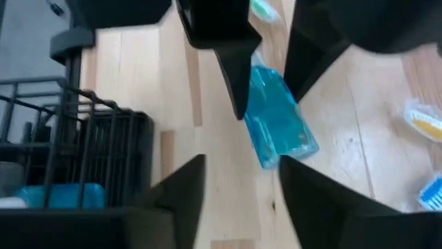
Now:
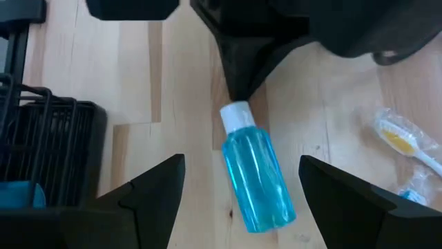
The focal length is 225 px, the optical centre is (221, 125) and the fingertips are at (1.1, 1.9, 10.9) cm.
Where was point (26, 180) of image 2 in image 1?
[91, 181]
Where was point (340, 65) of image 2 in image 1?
[369, 62]
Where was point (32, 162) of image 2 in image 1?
[93, 166]
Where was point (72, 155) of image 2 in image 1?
[127, 159]
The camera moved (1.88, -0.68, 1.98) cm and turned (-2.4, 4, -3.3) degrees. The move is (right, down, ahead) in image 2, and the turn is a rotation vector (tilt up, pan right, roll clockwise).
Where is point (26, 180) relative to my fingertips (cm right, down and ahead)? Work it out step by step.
Same point in image 1: (91, 181)
Lens distortion: small
Corrected for the turn = (91, 181) rotated by (2.4, -4, 3.3) degrees = (68, 165)
Disparity in x = 68 - 26 = 42 px
Pixels from centre = 68 - 221 = -153 px
Depth = (focal length * move right - pixels from centre * move ahead) / disparity = (225 * 1.88 - (-153) * 1.98) / 42 = (423 - (-302.94)) / 42 = 725.94 / 42 = 17.3 cm
Right of the camera ≈ -15.2 cm
Down from the camera ≈ 4.3 cm
From the fingertips = (right, down, depth) - fingertips = (-15.2, 4.3, 17.3) - (1.1, 1.9, 10.9) = (-16.3, 2.4, 6.4) cm
Would closing now pinch that exact spot? no
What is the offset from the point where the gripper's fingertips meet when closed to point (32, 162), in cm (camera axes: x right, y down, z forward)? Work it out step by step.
Same point in image 1: (93, 166)
Lens distortion: small
Corrected for the turn = (93, 166) rotated by (2.4, -4, 3.3) degrees = (70, 150)
Disparity in x = 70 - 32 = 38 px
Pixels from centre = 70 - 221 = -151 px
Depth = (focal length * move right - pixels from centre * move ahead) / disparity = (225 * 1.88 - (-151) * 1.98) / 38 = (423 - (-298.98)) / 38 = 721.98 / 38 = 19.0 cm
Right of the camera ≈ -16.2 cm
Down from the camera ≈ 3.2 cm
From the fingertips = (right, down, depth) - fingertips = (-16.2, 3.2, 19.0) - (1.1, 1.9, 10.9) = (-17.3, 1.3, 8.1) cm
Would closing now pinch that exact spot? no
